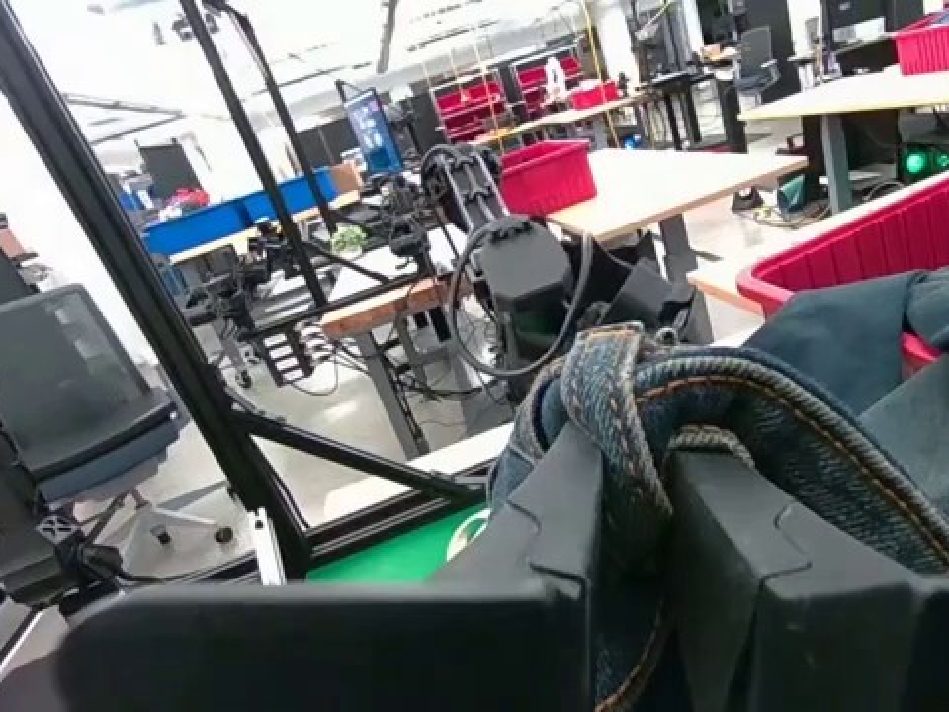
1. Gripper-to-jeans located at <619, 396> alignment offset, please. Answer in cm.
left by 0.1, up by 1.7
